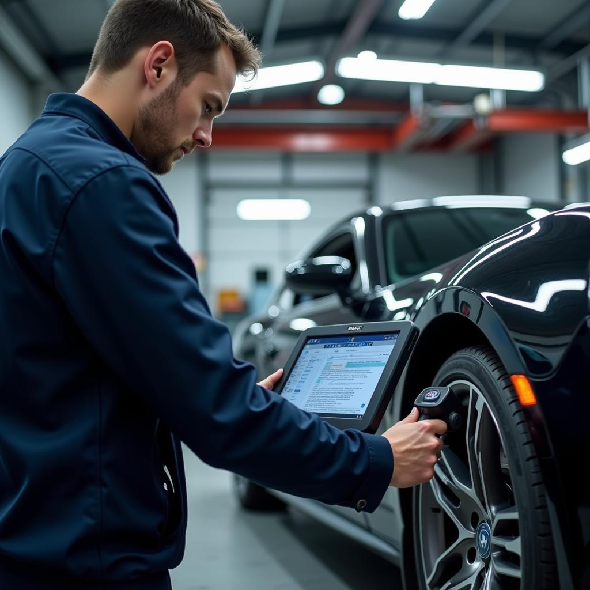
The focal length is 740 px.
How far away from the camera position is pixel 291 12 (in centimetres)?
998

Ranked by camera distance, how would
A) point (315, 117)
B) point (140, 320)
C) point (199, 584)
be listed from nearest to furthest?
1. point (140, 320)
2. point (199, 584)
3. point (315, 117)

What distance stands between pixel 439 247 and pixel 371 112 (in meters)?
11.0

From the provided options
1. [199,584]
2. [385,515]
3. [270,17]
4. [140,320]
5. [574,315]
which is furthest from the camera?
[270,17]

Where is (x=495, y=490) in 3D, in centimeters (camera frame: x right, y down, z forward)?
(41, 39, 149)

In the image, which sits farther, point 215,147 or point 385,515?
point 215,147

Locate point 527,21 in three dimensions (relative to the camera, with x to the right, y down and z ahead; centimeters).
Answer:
(316, -372, 1002)

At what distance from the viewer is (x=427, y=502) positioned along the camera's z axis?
1751 mm

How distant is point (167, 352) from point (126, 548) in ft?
1.06

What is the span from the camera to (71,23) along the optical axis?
905cm

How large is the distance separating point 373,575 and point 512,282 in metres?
1.62

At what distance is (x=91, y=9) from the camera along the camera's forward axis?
28.1 feet

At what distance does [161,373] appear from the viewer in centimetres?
101

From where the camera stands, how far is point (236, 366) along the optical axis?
1072 millimetres

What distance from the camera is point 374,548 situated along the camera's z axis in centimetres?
213

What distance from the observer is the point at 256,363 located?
12.0ft

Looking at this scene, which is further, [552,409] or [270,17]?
[270,17]

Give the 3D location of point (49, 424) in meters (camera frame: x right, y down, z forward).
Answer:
(-0.36, 0.19, 1.07)

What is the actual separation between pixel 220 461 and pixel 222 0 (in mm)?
8680

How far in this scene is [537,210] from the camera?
2.89 metres

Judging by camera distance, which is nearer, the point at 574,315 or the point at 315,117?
the point at 574,315

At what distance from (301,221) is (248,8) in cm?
544

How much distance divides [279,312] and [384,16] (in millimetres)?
7326
